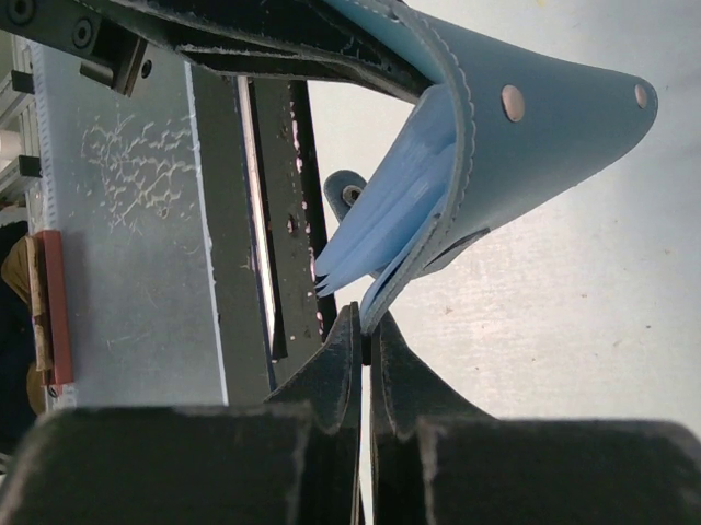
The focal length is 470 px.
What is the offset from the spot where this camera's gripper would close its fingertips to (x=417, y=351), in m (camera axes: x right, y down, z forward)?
(0.036, 0.038, 0.139)

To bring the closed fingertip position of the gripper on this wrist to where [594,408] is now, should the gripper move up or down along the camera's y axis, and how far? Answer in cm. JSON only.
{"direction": "down", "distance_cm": 5.4}

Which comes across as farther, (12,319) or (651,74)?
(12,319)

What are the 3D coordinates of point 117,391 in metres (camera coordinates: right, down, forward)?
(-0.263, 0.145, 0.543)

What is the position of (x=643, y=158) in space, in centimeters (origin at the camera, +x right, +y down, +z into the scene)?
(13.3, -4.7, 20.7)

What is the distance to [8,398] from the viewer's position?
0.857m

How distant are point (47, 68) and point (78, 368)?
0.406 meters

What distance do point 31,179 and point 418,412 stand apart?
777mm

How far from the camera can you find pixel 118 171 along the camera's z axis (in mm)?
527

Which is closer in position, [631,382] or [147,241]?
[631,382]

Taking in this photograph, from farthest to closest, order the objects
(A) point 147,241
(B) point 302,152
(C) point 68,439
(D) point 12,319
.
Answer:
(D) point 12,319 > (A) point 147,241 > (B) point 302,152 > (C) point 68,439

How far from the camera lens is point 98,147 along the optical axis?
0.558m

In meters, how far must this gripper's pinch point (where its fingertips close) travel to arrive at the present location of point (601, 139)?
0.082

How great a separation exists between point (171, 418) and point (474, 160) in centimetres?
6.5

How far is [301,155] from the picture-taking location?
0.349m

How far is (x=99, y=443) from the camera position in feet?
0.107

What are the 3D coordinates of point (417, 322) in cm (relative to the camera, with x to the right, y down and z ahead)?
(4.1, 3.6, 28.8)

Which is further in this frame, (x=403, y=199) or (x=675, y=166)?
(x=675, y=166)

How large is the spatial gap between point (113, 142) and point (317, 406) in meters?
0.547

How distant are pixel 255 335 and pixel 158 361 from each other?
163 mm

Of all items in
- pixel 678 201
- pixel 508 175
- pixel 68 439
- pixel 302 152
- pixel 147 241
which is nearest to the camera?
pixel 68 439

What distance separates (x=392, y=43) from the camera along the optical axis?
0.122m

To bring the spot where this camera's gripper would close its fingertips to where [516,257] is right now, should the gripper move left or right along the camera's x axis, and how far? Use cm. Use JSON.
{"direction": "right", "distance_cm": 8.3}

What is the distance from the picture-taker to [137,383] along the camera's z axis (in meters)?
0.512

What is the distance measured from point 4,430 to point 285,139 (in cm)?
82.3

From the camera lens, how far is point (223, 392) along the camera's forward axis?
16.23 inches

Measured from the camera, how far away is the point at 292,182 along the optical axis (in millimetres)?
352
